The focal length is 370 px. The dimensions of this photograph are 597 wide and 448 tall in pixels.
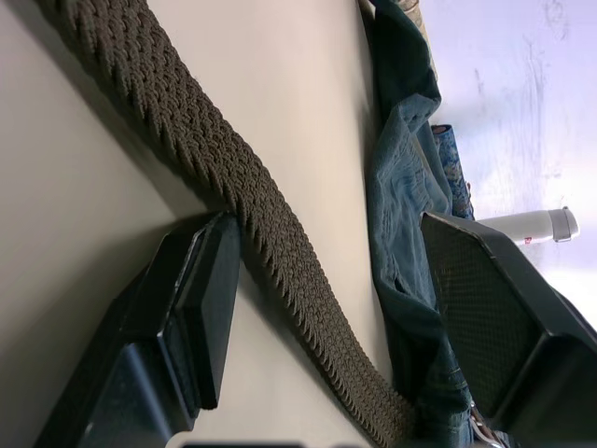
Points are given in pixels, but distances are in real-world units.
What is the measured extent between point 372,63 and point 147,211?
0.32 m

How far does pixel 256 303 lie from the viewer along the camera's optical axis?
10.1 cm

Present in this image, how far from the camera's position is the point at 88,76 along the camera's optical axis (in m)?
0.07

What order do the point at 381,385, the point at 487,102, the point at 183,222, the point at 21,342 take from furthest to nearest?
1. the point at 487,102
2. the point at 381,385
3. the point at 183,222
4. the point at 21,342

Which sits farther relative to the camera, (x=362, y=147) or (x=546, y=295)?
(x=362, y=147)

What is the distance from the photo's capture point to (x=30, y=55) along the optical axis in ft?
0.22

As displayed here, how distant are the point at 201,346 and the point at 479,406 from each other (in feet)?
0.18

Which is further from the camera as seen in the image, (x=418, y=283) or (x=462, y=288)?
(x=418, y=283)

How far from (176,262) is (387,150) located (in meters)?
0.23

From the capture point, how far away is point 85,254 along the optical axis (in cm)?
7.1

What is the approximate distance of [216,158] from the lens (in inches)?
3.30

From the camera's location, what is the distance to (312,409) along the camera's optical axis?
4.80 inches

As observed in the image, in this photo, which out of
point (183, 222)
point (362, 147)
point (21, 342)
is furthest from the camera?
point (362, 147)

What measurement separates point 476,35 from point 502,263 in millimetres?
668

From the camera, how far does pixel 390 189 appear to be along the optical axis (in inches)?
10.76

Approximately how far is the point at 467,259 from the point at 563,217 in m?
0.79

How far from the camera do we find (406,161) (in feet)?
0.98

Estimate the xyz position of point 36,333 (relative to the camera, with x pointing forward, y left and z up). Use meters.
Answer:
(0.062, 0.044, -0.019)

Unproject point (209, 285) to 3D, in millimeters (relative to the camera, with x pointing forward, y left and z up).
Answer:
(64, 15, -11)

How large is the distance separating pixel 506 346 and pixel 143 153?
7.9cm

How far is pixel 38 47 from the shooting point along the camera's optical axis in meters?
0.07

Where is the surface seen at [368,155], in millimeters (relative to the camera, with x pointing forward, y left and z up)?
(280, -56, 51)

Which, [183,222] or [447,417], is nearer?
[183,222]
